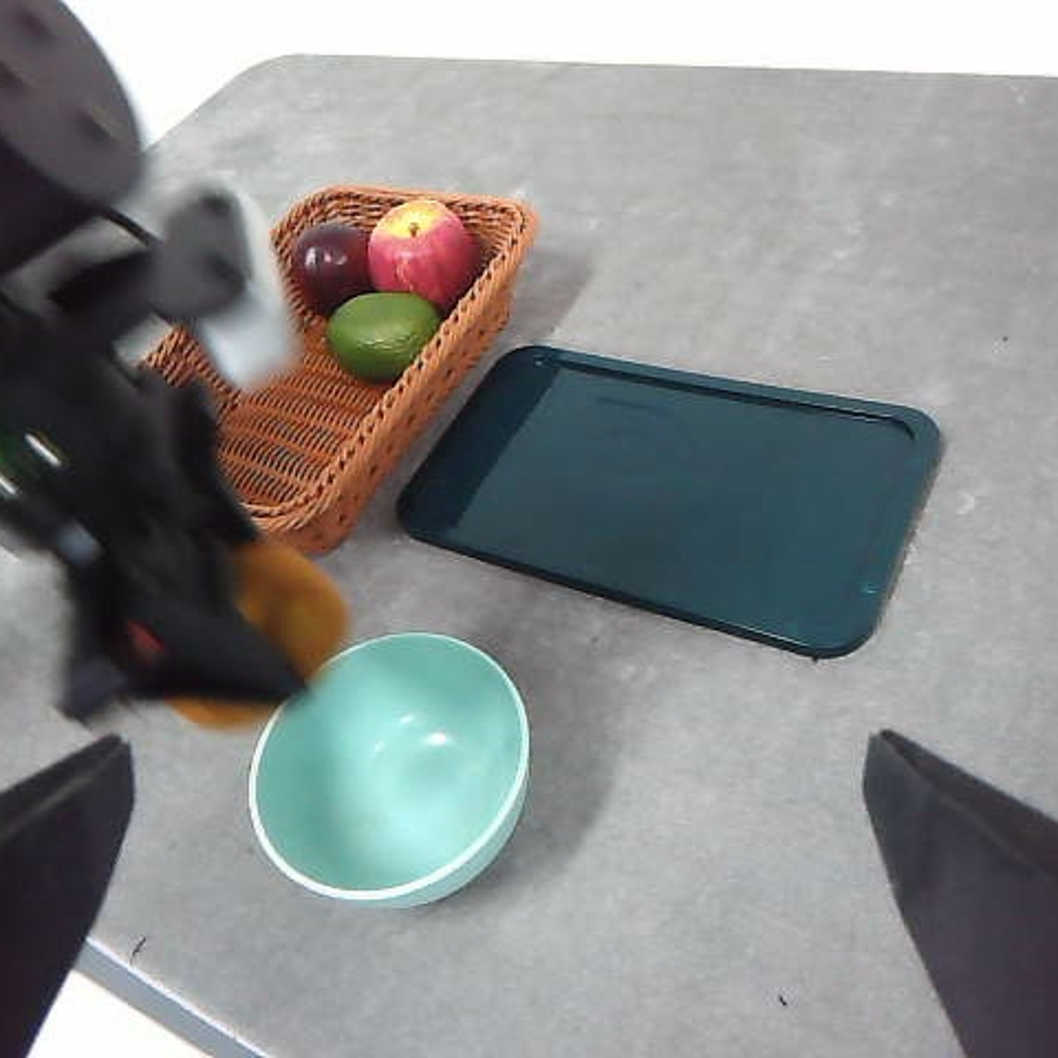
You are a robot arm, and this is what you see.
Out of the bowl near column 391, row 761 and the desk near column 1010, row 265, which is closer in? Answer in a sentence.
The bowl near column 391, row 761 and the desk near column 1010, row 265 differ in depth, and the closer of them is the bowl.

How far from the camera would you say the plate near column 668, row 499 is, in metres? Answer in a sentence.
The plate near column 668, row 499 appears at a camera distance of 0.535 m.

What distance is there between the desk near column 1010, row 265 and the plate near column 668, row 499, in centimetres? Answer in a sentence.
The direct distance between the desk near column 1010, row 265 and the plate near column 668, row 499 works out to 26.3 cm.

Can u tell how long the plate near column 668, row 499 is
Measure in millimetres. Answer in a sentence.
The length of the plate near column 668, row 499 is about 268 mm.

